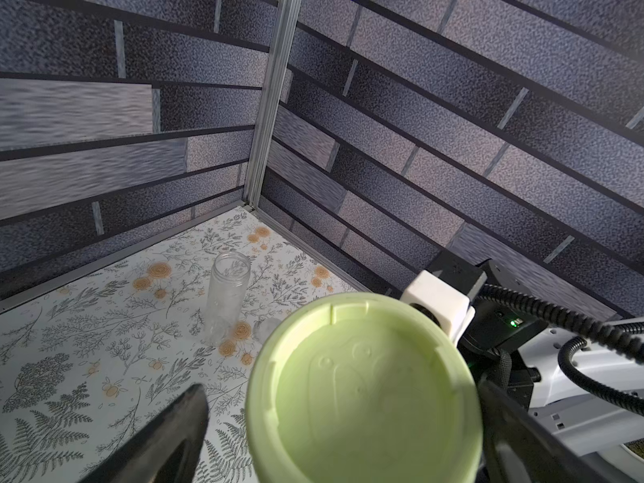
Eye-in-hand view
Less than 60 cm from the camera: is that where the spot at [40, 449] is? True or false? true
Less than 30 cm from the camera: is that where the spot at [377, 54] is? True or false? false
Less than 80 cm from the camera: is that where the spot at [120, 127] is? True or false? true
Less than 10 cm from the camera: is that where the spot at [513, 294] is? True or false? false
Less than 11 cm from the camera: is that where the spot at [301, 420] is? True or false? true
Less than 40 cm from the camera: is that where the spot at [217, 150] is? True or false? false
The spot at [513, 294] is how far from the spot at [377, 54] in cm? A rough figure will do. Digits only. 57
